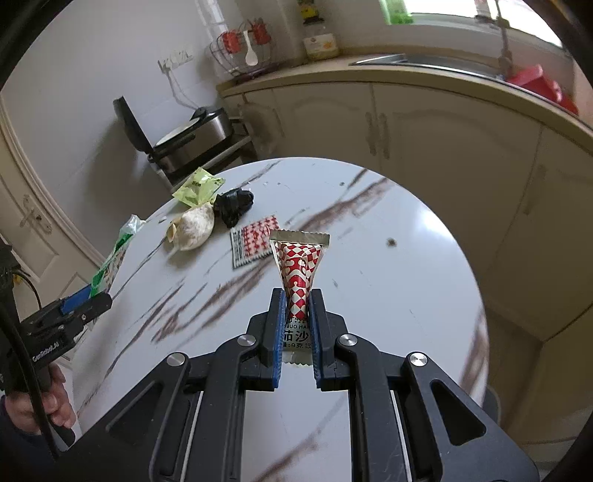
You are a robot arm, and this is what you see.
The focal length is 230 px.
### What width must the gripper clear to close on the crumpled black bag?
roughly 1.9 in

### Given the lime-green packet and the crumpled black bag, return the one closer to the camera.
the crumpled black bag

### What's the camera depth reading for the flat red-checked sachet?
roughly 10.1 in

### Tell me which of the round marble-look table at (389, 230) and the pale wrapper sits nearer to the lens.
the round marble-look table

